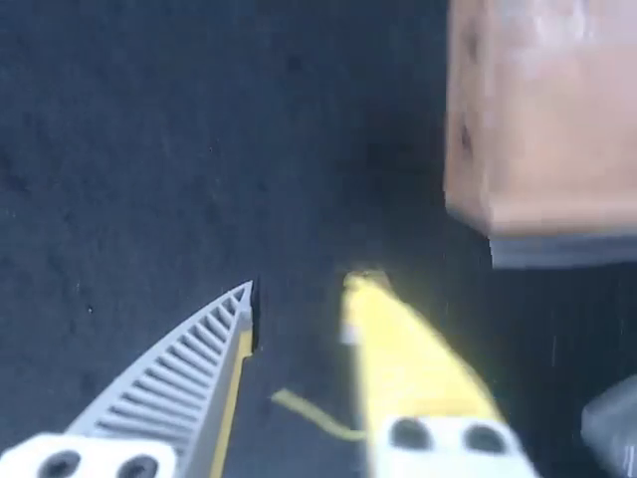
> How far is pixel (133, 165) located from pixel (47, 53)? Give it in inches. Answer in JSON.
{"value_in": 2.3}
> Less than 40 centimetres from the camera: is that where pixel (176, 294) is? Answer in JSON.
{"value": true}
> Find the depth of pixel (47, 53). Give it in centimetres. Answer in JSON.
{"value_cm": 18.8}
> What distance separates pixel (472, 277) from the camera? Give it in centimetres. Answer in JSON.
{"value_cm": 18.9}
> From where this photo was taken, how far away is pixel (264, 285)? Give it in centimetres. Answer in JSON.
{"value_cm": 19.5}
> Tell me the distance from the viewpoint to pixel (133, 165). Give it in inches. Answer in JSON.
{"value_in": 7.5}
